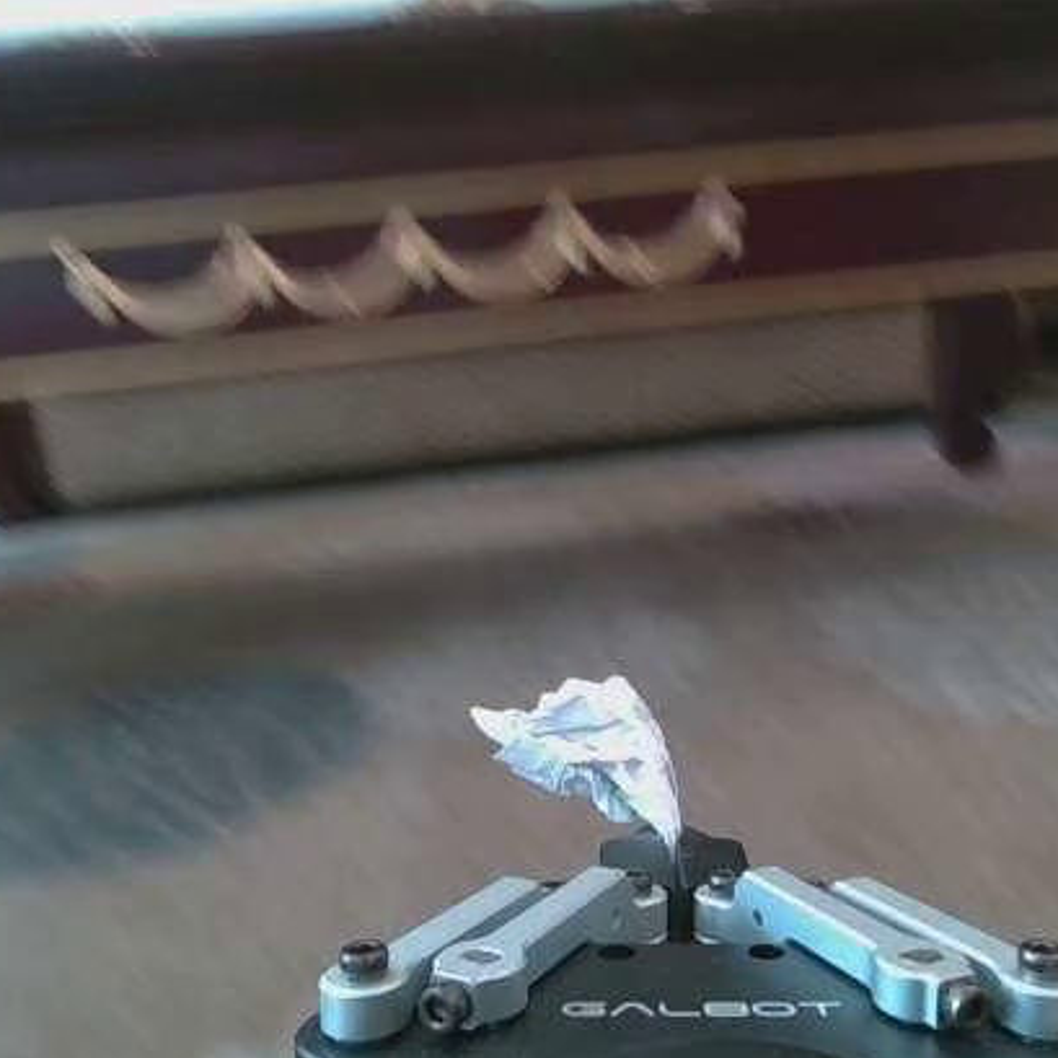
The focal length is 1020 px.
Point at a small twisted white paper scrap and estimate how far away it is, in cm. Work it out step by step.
Location: (241, 280)
Edge pixels: (72, 291), (742, 232)
Size in pixels = sqrt((742 - 72)**2 + (291 - 232)**2) = 673 px
Actual size ~ 46.0 cm
Distance = focal length * actual size / size in pixels = 1020 * 46.0 / 673 = 69.7 cm
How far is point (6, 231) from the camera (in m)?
0.65
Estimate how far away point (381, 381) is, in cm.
184.0
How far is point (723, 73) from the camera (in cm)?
67.6
